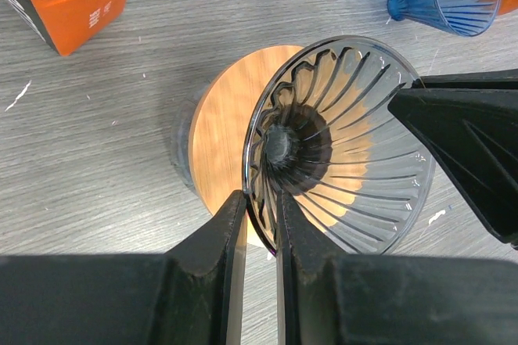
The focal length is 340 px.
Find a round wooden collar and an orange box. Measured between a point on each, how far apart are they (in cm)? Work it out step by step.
Round wooden collar: at (224, 109), depth ≈ 17.9 cm
Orange box: at (66, 10), depth ≈ 14.5 cm
Difference in the image plane ≈ 7.5 cm
Depth difference = 17.9 - 14.5 = 3.4 cm
Straight-line distance = √(difference in the image plane² + depth difference²) = √(7.5² + 3.4²) = 8.2 cm
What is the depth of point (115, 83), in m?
0.251
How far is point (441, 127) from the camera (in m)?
0.146
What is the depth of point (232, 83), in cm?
18.0
